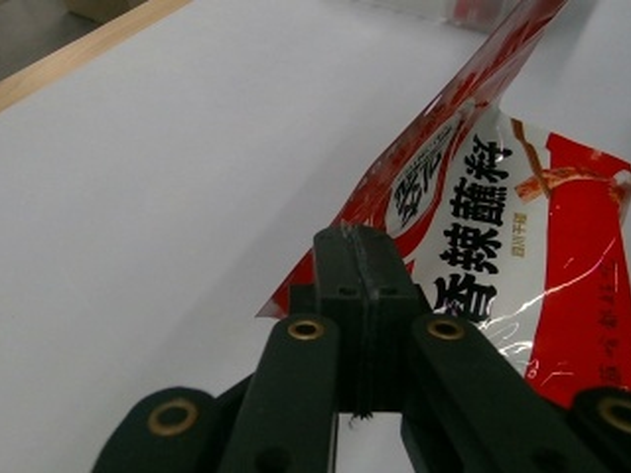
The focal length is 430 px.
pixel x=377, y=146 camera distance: 30.0 centimeters
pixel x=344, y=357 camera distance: 8.1 centimeters
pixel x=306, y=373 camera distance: 6.3 centimeters
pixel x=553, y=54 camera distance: 36.2 centimeters
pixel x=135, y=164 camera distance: 30.0 centimeters
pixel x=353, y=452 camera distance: 18.3 centimeters
